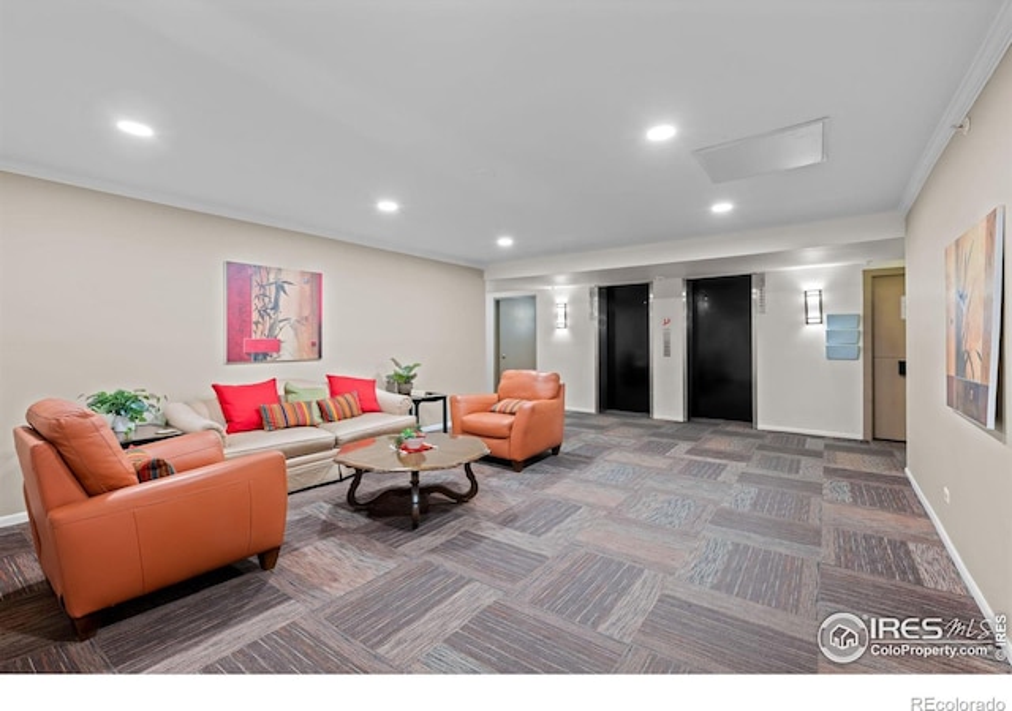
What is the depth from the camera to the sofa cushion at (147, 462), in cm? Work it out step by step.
Edge pixels: (125, 451), (175, 472)
Actual size parallel to the image plane: about 27.6 cm
Size in pixels = sqrt((175 - 125)^2 + (472 - 451)^2) = 54 px
Focal length: about 460 px
Depth = focal length * actual size / size in pixels = 460 * 27.6 / 54 = 235.1 cm
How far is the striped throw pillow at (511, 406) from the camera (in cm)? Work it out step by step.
Edge pixels: (491, 410), (527, 401)
Actual size parallel to the image plane: about 40.5 cm
Size in pixels = sqrt((527 - 491)^2 + (410 - 401)^2) = 37 px
Depth = focal length * actual size / size in pixels = 460 * 40.5 / 37 = 503.5 cm
